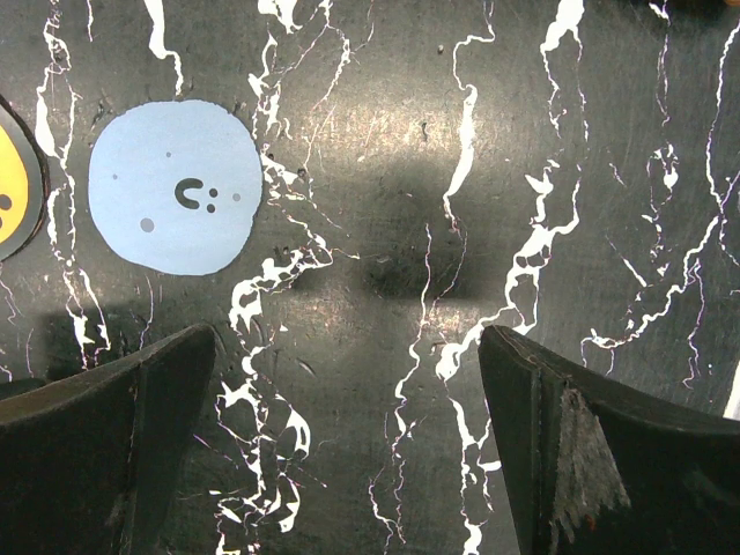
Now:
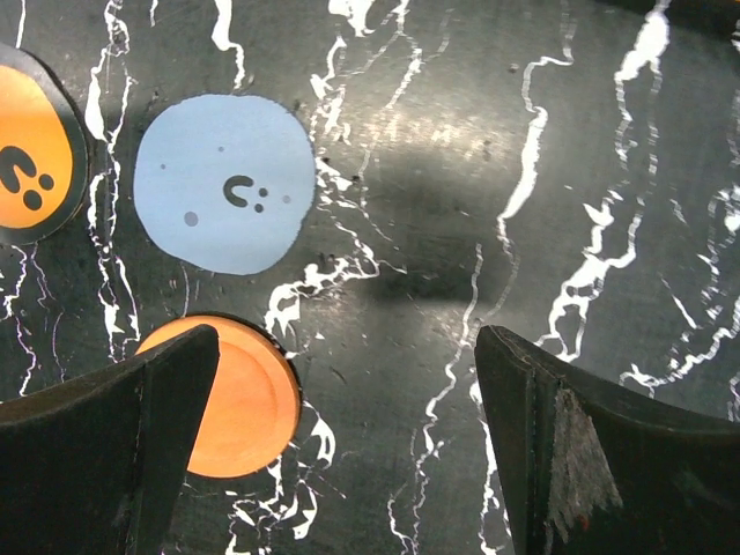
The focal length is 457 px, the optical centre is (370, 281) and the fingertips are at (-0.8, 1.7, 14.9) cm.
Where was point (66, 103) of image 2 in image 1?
[15, 123]
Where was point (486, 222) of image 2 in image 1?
[431, 202]
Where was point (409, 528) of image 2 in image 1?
[392, 512]
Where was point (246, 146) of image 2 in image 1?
[193, 149]
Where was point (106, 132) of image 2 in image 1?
[58, 148]
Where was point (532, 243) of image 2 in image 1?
[478, 218]
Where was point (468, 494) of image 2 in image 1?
[446, 472]
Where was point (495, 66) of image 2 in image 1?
[422, 49]
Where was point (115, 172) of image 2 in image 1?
[69, 187]
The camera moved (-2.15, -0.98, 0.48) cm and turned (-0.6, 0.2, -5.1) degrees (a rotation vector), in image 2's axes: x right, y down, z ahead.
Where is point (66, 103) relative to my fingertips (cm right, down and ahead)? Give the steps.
Same point in image 1: (15, 123)
Lens distortion: small
Without the rotation = (15, 123) rotated by (0.6, -0.2, 5.1) degrees = (27, 86)
Shift in x = 27 - 66 = -39 px
Pixels from centre = 27 - 370 = -343 px
Depth = (focal length * move right - pixels from centre * move ahead) / shift = (457 * (-2.15) - (-343) * 0.48) / (-39) = (-982.55 - (-164.64)) / (-39) = -817.91 / (-39) = 21.0 cm
Right of the camera ~ -14.2 cm
Down from the camera ~ -8.3 cm
Offset = (right, down, depth) - fingertips = (-14.2, -8.3, 21.0) - (-0.8, 1.7, 14.9) = (-13.4, -10.0, 6.1) cm
Is that point where the fingertips would close? no
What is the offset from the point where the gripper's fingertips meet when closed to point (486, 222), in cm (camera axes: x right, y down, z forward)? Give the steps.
Same point in image 1: (431, 202)
Lens distortion: small
Without the rotation = (431, 202) rotated by (0.6, -0.2, 5.1) degrees = (436, 203)
Shift in x = 436 - 486 = -50 px
Pixels from centre = 436 - 370 = 66 px
Depth = (focal length * move right - pixels from centre * move ahead) / shift = (457 * (-2.15) - 66 * 0.48) / (-50) = (-982.55 - 31.68) / (-50) = -1014.23 / (-50) = 20.3 cm
Right of the camera = (x - centre x) * depth / focal length = (486 - 370) * 20.3 / 457 = 5.2 cm
Down from the camera = (y - centre y) * depth / focal length = (222 - 281) * 20.3 / 457 = -2.6 cm
Offset = (right, down, depth) - fingertips = (5.2, -2.6, 20.3) - (-0.8, 1.7, 14.9) = (6.0, -4.3, 5.4) cm
Is that point where the fingertips would close? no
